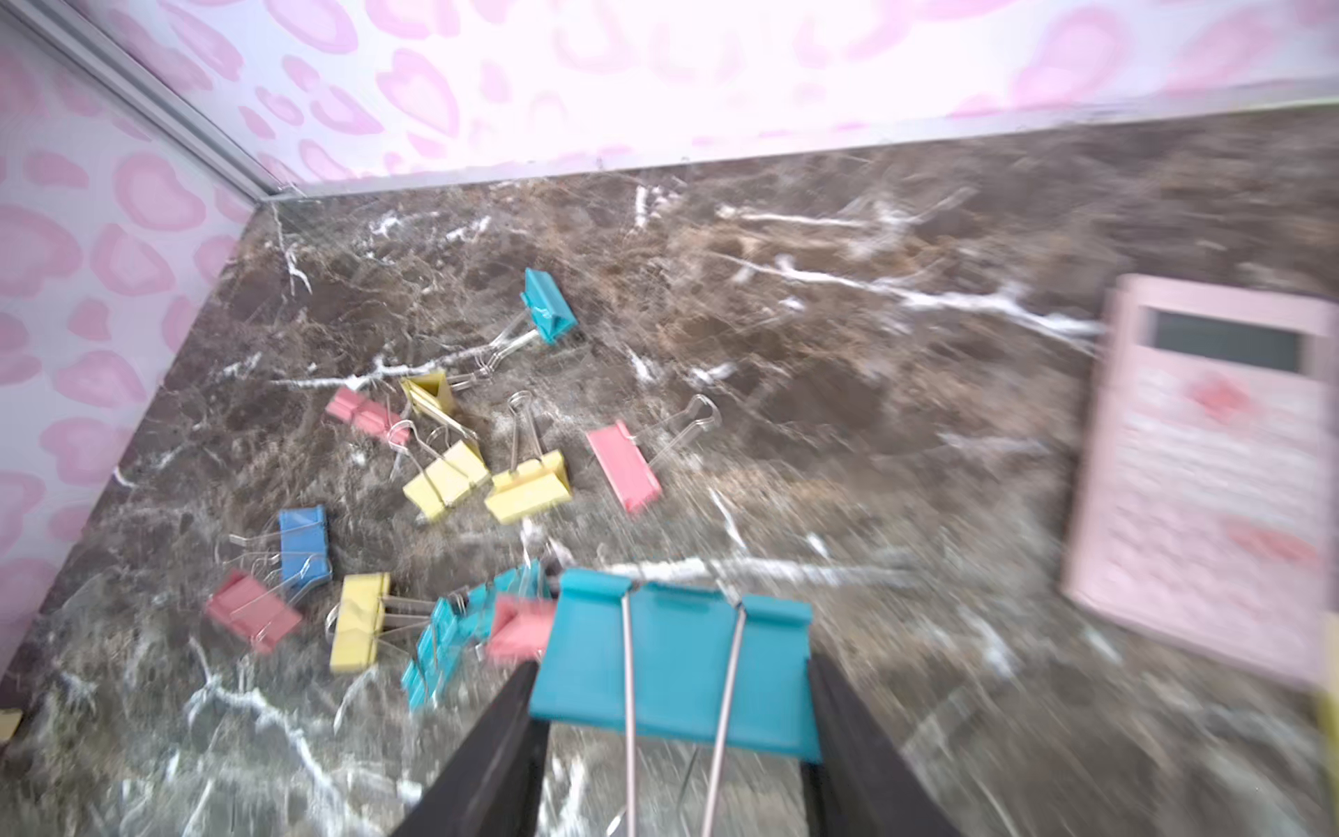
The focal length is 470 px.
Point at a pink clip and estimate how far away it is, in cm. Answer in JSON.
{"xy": [351, 408], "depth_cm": 32.1}
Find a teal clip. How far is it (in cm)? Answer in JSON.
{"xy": [551, 312], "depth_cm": 33.5}
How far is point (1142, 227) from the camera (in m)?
0.27
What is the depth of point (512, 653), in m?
0.24
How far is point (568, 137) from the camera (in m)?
0.42
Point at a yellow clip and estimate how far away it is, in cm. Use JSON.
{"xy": [360, 620], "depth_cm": 29.5}
